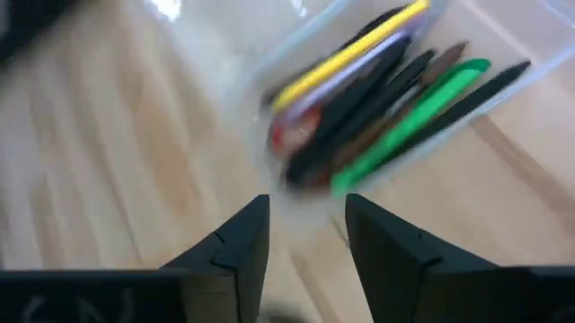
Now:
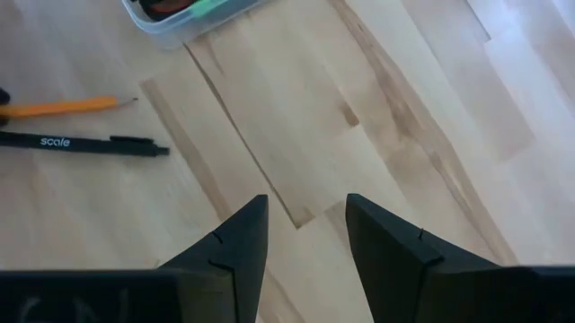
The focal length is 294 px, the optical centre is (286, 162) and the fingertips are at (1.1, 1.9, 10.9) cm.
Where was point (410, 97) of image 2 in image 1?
out of view
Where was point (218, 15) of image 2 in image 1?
[361, 183]
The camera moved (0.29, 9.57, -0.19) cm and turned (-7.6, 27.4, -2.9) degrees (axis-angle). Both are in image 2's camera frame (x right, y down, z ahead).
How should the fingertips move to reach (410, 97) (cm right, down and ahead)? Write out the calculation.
Same point in image 1: out of view, so can't triangulate
Estimated depth ≈ 24.5 cm
Right of the camera = (x - centre x) · depth / focal length = (410 - 286) · 24.5 / 294 = 10.3 cm
Down from the camera = (y - centre y) · depth / focal length = (97 - 162) · 24.5 / 294 = -5.4 cm
Offset = (right, down, depth) - fingertips = (10.3, -5.4, 24.5) - (1.1, 1.9, 10.9) = (9.2, -7.3, 13.6) cm
Between the fingers? no
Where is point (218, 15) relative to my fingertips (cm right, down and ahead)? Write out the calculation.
Same point in image 1: (361, 183)
Lens distortion: small
With the camera's turn undone = (361, 183) rotated by (7.6, -27.4, 2.9) degrees = (217, 143)
Shift in y = 143 - 15 = 128 px
Pixels from centre = 143 - 162 = -19 px
Depth = (focal length · move down - pixels from centre · move ahead) / shift = (294 · 9.57 - (-19) · (-0.19)) / 128 = (2813.58 - 3.61) / 128 = 2809.97 / 128 = 22.0 cm
Right of the camera = (x - centre x) · depth / focal length = (218 - 286) · 22.0 / 294 = -5.1 cm
Down from the camera = (y - centre y) · depth / focal length = (15 - 162) · 22.0 / 294 = -11.0 cm
Offset = (right, down, depth) - fingertips = (-5.1, -11.0, 22.0) - (1.1, 1.9, 10.9) = (-6.2, -12.9, 11.1) cm
Between the fingers? no
